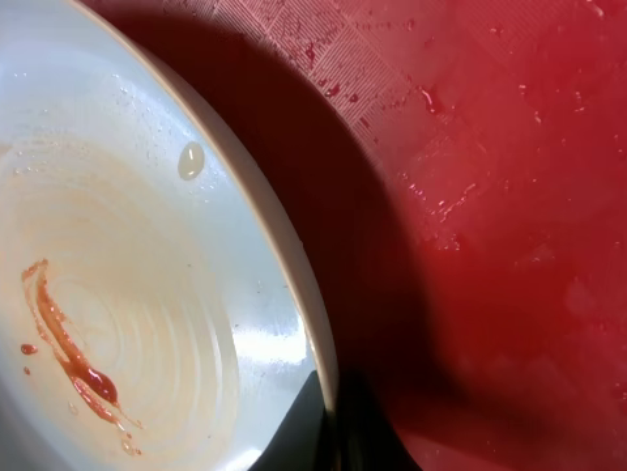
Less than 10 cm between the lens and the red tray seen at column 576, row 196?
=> yes
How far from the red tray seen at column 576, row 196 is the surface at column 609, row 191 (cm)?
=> 0.5 cm
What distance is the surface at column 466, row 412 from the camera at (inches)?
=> 3.4 in
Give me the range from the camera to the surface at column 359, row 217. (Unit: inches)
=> 3.4 in
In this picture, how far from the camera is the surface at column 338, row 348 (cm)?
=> 9.7 cm
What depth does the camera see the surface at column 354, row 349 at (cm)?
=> 9.4 cm
